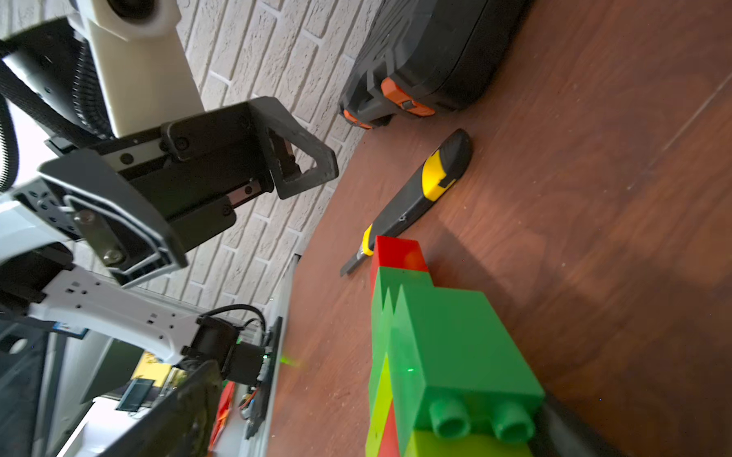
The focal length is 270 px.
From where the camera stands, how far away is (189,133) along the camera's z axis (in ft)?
0.588

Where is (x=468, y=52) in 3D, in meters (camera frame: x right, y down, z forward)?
(0.071, -0.114, 0.188)

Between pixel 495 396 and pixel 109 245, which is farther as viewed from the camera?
pixel 109 245

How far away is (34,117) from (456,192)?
298 millimetres

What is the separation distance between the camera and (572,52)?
0.467 ft

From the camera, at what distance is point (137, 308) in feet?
1.479

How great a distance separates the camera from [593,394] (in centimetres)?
9.0

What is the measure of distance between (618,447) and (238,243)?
2.502 ft

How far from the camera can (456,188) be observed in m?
0.192

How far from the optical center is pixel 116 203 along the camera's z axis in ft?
0.418

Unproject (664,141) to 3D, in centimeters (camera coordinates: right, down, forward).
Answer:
(10.2, -2.8, 9.5)

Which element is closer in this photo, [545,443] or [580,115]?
[545,443]

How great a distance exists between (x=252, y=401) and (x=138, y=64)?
1.669 ft

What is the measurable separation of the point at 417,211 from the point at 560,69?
0.379 ft

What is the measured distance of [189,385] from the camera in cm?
8.1

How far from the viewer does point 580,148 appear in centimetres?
12.1

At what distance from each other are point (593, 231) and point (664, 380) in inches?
1.84

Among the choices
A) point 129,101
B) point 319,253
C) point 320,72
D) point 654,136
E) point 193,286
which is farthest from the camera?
point 193,286

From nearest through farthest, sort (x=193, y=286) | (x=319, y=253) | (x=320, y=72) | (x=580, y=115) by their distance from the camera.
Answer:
(x=580, y=115) < (x=319, y=253) < (x=320, y=72) < (x=193, y=286)

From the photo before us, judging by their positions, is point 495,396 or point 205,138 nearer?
point 495,396

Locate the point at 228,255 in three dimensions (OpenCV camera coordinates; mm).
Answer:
(-372, 69, 739)

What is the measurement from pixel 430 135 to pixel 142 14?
22.0 centimetres

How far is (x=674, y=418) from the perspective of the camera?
0.074 meters
